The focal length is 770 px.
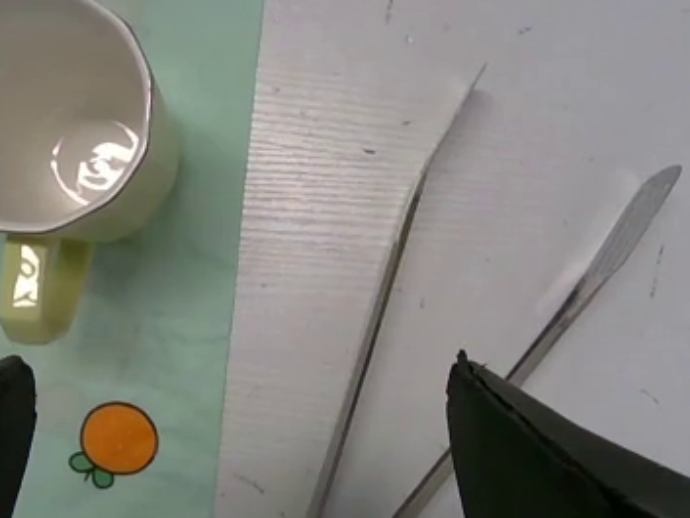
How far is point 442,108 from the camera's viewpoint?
0.364 metres

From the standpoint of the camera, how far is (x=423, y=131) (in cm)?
36.3

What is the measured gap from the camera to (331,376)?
350 mm

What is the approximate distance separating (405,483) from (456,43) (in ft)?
0.673

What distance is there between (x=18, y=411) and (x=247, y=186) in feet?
0.746

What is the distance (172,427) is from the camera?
34.3cm

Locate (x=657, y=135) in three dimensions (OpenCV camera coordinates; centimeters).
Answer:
(14.4, -5.7, 37.2)

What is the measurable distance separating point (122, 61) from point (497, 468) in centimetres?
20.1

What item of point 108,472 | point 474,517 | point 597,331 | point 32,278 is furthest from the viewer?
point 597,331

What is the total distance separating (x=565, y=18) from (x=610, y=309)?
0.452 feet

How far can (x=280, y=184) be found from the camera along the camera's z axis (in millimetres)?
355

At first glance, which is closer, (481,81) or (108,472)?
(108,472)

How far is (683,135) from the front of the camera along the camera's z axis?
0.373 metres

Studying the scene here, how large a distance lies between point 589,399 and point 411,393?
8.2cm

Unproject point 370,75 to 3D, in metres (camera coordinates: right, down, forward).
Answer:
(0.011, -0.085, 0.363)

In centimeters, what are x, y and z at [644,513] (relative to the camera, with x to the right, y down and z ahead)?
(3.0, 2.6, 7.9)

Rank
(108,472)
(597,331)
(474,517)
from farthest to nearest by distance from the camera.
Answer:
1. (597,331)
2. (108,472)
3. (474,517)

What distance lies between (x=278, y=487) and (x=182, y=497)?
0.044m

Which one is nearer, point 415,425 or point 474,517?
point 474,517

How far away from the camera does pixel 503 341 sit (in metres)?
0.358

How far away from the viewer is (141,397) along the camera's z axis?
1.123 feet

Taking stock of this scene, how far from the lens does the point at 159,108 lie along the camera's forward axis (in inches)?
10.13

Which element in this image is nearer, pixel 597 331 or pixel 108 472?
pixel 108 472
